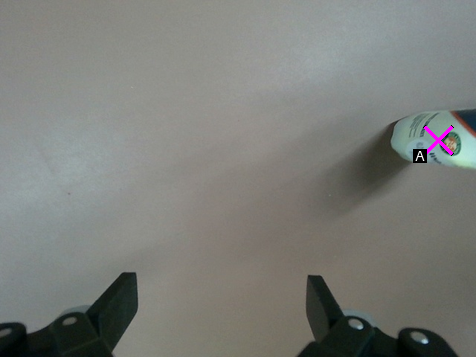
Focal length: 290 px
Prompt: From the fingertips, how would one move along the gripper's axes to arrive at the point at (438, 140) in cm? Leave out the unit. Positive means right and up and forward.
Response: [+25.8, +9.7, +20.3]

